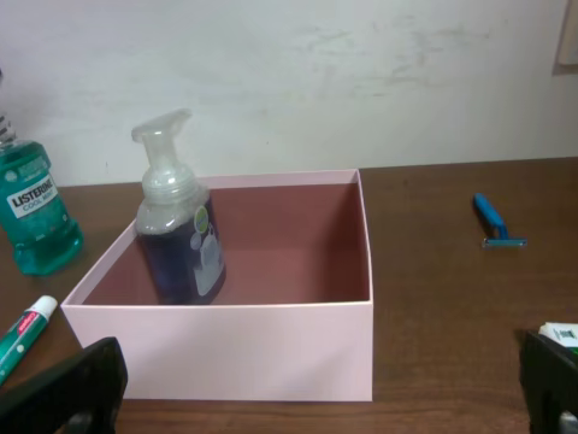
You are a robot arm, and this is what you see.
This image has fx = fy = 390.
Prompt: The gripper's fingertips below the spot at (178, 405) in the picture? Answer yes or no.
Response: No

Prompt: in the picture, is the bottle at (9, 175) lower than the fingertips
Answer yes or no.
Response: No

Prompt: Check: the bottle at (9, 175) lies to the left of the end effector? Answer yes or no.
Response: Yes

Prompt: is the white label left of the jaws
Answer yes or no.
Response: Yes

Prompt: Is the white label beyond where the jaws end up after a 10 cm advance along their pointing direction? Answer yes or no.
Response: Yes

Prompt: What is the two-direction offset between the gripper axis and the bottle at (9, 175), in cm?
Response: Left: 30.1 cm, down: 5.1 cm

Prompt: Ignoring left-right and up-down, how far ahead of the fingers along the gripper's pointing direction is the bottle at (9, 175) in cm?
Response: 29.0 cm

